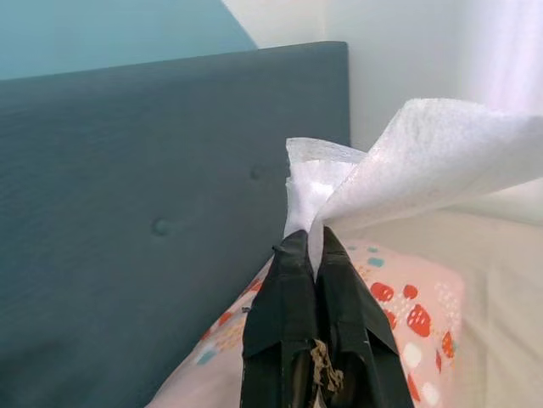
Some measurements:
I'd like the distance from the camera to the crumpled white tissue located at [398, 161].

79 millimetres

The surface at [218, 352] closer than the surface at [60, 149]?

no

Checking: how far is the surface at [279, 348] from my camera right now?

62 millimetres

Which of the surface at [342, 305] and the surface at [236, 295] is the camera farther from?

the surface at [236, 295]

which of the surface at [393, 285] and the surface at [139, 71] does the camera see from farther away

the surface at [393, 285]

